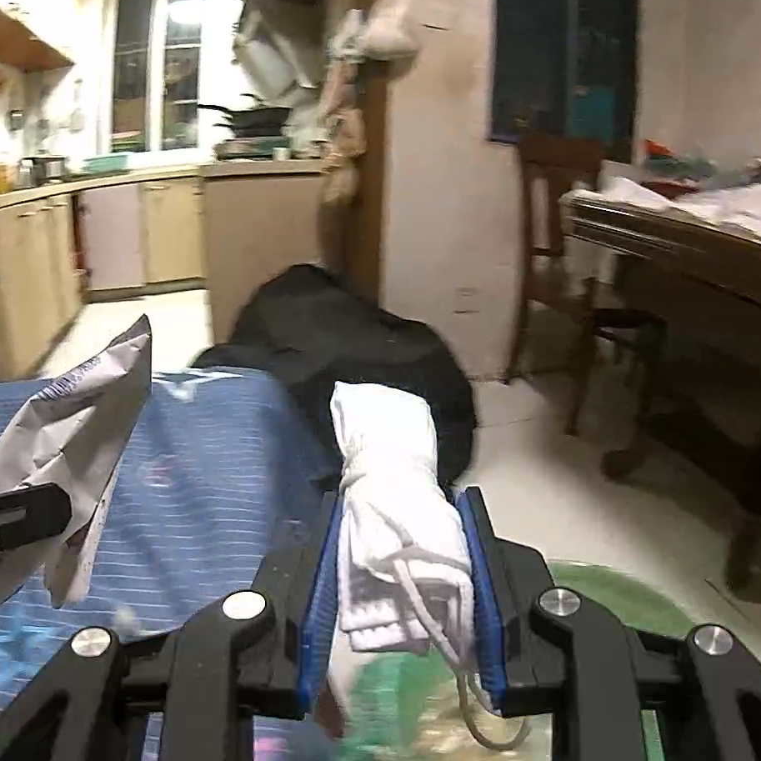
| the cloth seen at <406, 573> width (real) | 2.5 centimeters |
